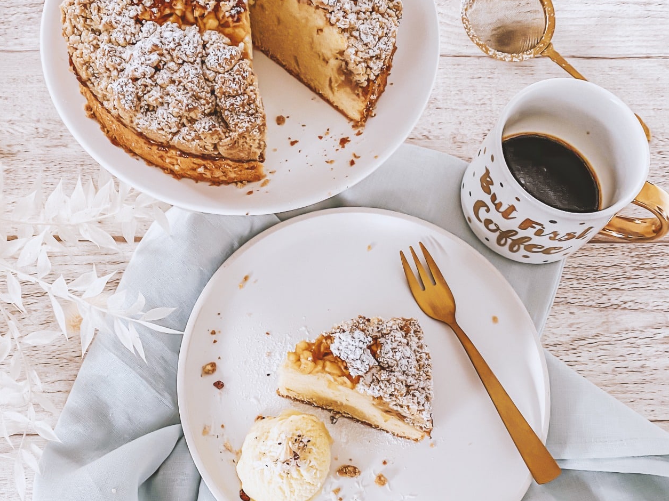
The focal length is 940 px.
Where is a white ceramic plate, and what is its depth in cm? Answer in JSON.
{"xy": [287, 100], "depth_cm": 51.4}
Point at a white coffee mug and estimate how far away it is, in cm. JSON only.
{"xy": [601, 153], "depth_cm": 51.2}
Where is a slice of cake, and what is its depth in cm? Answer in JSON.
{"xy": [365, 374], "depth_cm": 49.4}
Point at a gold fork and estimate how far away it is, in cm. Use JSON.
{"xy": [502, 402], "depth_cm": 50.3}
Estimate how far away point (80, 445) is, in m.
0.513
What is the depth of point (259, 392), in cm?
51.6
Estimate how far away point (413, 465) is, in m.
0.506
